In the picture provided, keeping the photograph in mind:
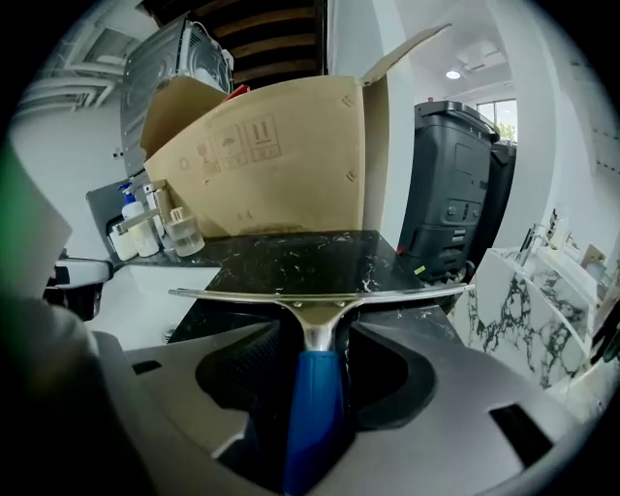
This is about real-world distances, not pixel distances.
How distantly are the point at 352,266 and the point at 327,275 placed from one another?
34 millimetres

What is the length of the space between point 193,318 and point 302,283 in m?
0.137

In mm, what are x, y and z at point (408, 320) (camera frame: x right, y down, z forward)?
(94, 69, 119)

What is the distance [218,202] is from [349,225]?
0.291 m

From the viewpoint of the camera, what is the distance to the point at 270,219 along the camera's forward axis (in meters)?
0.304

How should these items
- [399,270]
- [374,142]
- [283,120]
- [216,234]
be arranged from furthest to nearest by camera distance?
[374,142] > [216,234] > [283,120] > [399,270]

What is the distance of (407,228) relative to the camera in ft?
2.273

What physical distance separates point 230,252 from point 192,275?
8.3 cm

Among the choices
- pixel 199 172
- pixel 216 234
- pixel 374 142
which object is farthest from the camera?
pixel 374 142

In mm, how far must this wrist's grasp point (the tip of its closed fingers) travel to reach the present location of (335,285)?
58

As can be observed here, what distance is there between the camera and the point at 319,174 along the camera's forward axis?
0.245 metres

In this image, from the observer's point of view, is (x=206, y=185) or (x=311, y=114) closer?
(x=311, y=114)

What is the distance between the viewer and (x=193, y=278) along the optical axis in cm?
21.3

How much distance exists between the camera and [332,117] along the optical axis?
18.3 cm

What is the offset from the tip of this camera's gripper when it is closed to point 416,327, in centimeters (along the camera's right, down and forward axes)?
(10.7, 2.2, 0.6)

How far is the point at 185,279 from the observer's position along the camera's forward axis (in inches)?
8.29

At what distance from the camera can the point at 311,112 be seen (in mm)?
178

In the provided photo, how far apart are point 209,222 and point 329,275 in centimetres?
32.0

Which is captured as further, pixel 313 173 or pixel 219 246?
pixel 219 246

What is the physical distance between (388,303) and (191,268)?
33.1 centimetres

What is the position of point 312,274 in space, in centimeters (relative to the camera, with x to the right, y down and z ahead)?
(0.1, 3.0, 17.0)

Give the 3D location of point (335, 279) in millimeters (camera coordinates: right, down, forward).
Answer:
(27, 33, 157)

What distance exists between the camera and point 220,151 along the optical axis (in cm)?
21.1

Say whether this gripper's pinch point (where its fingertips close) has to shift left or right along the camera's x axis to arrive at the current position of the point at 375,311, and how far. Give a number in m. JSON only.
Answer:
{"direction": "right", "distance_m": 0.069}

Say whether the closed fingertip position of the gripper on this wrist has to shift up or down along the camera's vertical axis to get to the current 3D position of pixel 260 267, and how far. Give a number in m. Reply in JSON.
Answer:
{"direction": "up", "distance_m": 0.025}

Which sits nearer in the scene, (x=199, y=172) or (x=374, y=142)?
(x=199, y=172)

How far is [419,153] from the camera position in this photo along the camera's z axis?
20.60 inches
